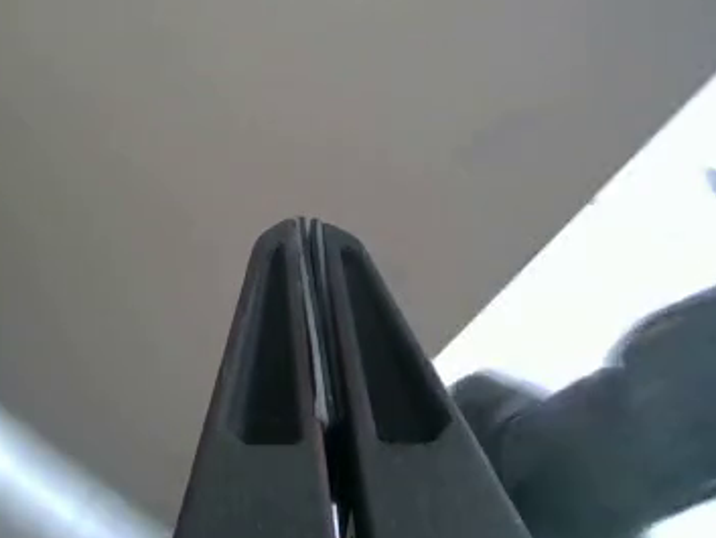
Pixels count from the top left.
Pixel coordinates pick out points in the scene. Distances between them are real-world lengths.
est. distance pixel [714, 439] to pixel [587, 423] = 6.3 centimetres
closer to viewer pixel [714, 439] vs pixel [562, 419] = pixel [714, 439]
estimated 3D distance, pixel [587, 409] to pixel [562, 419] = 1.7 centimetres
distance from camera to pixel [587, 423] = 38.4 centimetres
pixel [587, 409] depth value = 38.6 centimetres
